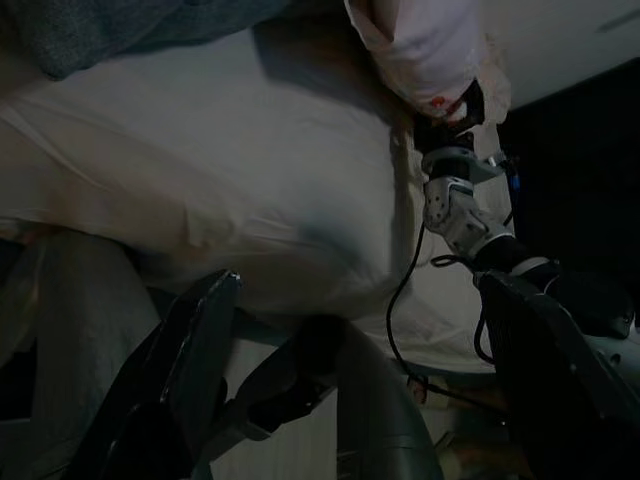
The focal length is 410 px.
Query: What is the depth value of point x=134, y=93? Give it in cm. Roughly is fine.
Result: 27
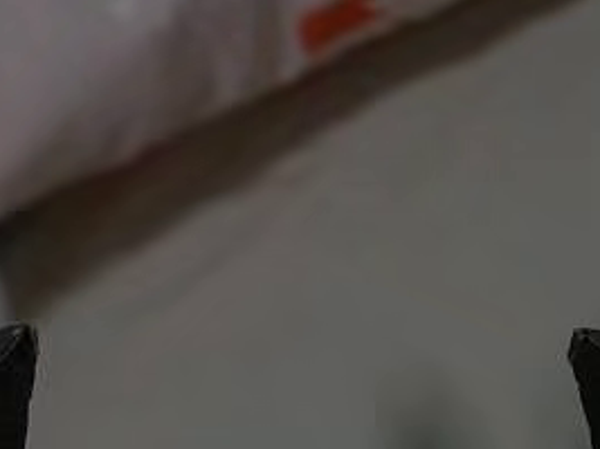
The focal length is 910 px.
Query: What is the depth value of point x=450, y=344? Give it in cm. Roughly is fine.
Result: 36
